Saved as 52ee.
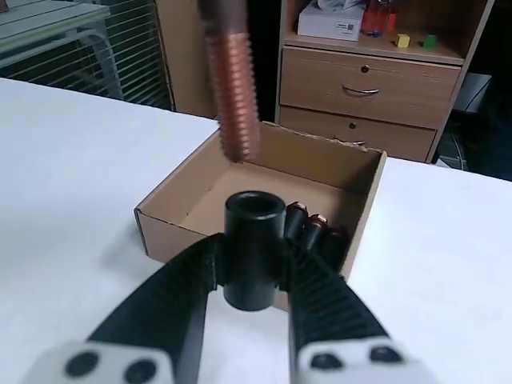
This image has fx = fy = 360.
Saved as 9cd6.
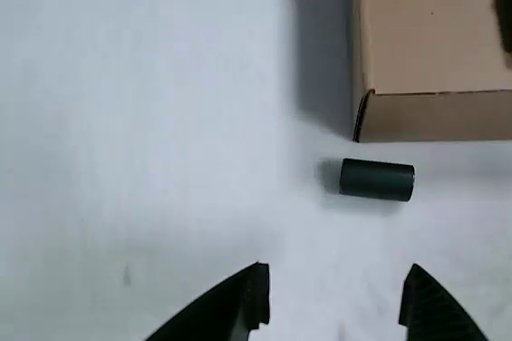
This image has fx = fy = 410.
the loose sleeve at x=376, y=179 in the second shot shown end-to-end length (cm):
3.5
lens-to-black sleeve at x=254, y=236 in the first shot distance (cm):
11.9
